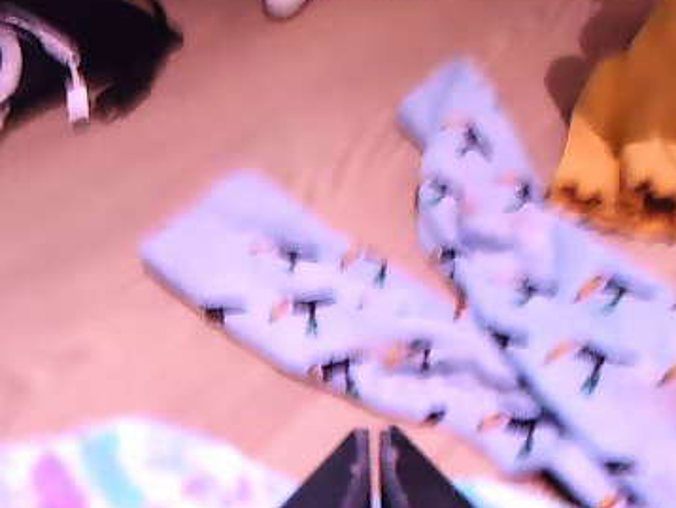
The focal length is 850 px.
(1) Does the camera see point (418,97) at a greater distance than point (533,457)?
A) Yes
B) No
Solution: A
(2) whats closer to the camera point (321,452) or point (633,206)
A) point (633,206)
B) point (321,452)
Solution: B
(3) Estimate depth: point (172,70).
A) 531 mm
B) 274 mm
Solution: A
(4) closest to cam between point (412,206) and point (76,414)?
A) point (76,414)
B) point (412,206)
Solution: A
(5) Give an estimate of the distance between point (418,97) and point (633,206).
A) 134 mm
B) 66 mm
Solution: A
